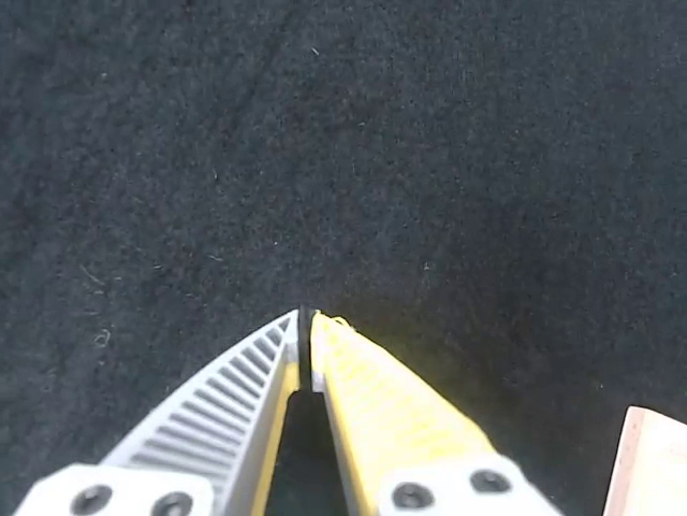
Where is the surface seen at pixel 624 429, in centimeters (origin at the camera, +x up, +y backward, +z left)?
(-6.2, -17.0, -10.2)

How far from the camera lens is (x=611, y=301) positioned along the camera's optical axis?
7.16 inches

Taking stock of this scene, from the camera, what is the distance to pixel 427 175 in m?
0.176

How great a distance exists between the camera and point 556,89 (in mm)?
194

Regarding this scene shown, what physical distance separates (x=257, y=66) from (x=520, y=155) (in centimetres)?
10.2

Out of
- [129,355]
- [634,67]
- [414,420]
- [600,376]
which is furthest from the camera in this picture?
[634,67]

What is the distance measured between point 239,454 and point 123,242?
9.1cm

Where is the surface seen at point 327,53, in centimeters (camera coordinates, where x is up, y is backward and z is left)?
(7.2, -17.7, 0.1)

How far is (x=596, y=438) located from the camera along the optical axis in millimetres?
171

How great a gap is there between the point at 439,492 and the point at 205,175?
121mm

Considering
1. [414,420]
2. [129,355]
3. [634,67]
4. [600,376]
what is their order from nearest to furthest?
[414,420], [129,355], [600,376], [634,67]

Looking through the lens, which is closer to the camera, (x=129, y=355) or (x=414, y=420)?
(x=414, y=420)

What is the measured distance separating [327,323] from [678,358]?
14.2cm

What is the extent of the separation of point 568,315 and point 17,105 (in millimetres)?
197

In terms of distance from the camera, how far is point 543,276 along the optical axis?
178mm

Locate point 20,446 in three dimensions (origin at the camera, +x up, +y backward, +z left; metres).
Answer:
(-0.054, -0.135, 0.086)

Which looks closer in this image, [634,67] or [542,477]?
[542,477]

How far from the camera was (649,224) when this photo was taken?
191 millimetres

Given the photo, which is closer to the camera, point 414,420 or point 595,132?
point 414,420

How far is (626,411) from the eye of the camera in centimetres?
17.5

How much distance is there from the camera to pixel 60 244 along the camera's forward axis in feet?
0.482

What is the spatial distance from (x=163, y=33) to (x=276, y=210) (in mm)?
70

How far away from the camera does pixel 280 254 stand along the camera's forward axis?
160 millimetres
